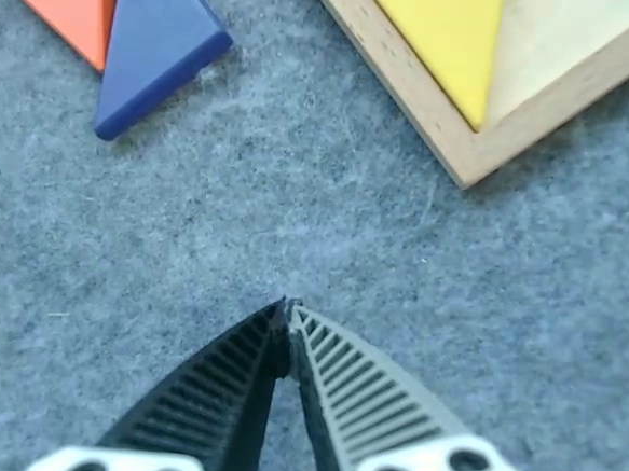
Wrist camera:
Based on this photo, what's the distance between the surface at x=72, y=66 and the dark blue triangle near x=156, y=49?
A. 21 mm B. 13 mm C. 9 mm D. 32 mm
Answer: D
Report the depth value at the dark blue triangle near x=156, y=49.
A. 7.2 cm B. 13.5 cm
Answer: B
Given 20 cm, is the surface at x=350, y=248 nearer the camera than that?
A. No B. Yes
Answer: B
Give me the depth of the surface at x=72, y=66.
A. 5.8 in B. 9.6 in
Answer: A
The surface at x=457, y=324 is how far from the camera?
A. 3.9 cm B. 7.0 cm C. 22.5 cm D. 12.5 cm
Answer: D
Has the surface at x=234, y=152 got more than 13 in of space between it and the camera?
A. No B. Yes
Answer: A
